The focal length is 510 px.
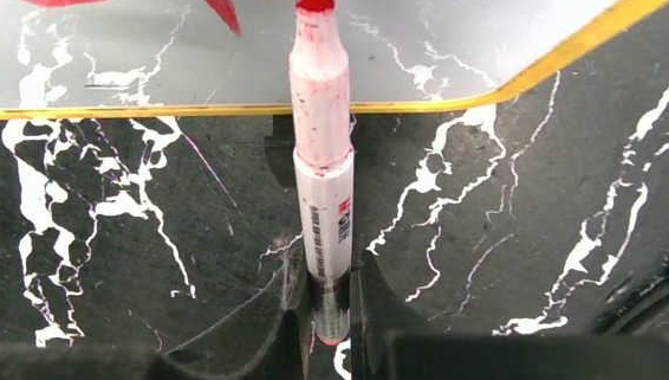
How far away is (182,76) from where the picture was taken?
10.0cm

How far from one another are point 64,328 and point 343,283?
6.45 inches

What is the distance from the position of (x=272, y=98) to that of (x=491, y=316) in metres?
0.13

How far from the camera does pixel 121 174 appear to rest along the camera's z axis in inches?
7.19

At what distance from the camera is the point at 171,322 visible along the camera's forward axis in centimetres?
22.0

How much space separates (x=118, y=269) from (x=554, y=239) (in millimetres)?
167

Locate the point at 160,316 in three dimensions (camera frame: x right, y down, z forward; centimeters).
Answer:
(-7.3, 5.3, 21.8)

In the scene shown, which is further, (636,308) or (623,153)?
(636,308)

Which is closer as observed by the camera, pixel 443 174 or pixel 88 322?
pixel 443 174

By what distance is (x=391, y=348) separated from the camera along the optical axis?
40 millimetres

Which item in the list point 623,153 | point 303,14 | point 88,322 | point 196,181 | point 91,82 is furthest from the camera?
point 88,322

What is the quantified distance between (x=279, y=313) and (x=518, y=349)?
6.6 cm

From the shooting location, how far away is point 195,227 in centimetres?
19.2

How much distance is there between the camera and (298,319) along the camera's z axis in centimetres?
9.2

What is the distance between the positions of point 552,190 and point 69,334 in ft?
0.69

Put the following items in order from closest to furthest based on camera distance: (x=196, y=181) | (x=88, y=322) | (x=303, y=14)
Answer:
(x=303, y=14) < (x=196, y=181) < (x=88, y=322)

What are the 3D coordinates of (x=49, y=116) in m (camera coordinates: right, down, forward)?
(-0.080, -0.021, 0.148)

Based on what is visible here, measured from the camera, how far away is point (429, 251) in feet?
0.62

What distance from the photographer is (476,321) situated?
204mm

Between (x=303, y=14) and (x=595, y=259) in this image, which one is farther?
(x=595, y=259)

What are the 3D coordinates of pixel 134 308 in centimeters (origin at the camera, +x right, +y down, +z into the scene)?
(-8.4, 5.0, 21.7)

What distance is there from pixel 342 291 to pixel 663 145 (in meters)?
0.12

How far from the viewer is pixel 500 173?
168 millimetres
